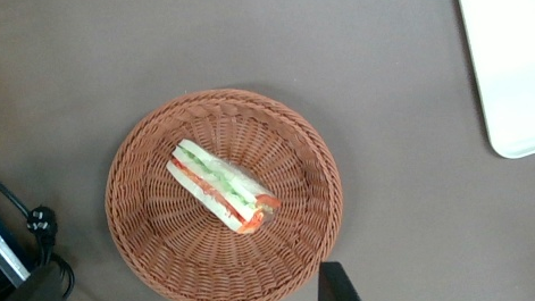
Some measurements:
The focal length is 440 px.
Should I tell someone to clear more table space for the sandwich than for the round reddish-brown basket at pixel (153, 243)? no
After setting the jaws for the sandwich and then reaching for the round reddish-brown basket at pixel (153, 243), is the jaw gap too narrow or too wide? too narrow
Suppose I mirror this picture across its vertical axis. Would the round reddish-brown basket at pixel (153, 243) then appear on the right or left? right
